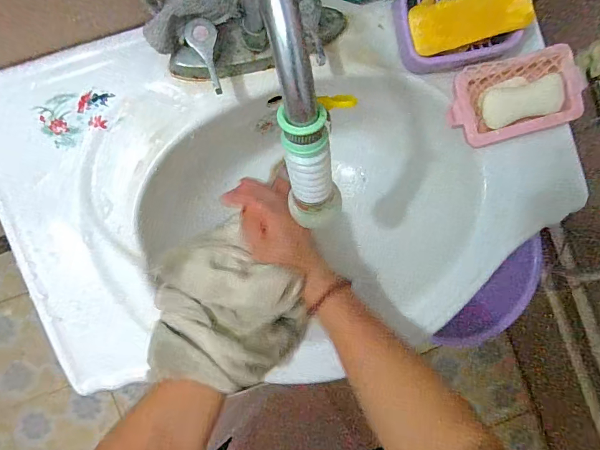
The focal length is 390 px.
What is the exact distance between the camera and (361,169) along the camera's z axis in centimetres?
54.1

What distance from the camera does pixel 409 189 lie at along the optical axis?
50.8 centimetres

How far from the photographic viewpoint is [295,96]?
0.651ft

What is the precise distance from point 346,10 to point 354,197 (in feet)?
0.789

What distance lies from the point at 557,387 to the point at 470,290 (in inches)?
25.00

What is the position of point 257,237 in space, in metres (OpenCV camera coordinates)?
(-0.041, 0.013, 0.379)

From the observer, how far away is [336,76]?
1.372 feet

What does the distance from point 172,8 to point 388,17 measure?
8.57 inches

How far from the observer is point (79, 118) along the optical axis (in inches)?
15.79

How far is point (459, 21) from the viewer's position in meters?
0.378

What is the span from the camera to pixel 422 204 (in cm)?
49.4

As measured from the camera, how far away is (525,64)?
1.280 ft

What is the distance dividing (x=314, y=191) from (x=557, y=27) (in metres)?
0.578

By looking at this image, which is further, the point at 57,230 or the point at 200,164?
the point at 200,164

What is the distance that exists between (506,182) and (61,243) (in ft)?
1.579

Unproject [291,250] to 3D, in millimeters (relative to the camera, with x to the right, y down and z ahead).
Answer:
(-8, 24, 368)

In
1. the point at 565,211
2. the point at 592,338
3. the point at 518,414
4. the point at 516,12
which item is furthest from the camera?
the point at 518,414

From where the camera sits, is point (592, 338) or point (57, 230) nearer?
point (57, 230)

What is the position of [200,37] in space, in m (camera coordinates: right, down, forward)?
(-0.090, -0.170, 0.355)

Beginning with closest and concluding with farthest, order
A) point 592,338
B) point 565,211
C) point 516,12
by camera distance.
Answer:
point 516,12
point 565,211
point 592,338

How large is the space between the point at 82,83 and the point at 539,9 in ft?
2.171

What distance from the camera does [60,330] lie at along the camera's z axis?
1.327 ft

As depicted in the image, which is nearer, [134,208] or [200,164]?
[134,208]
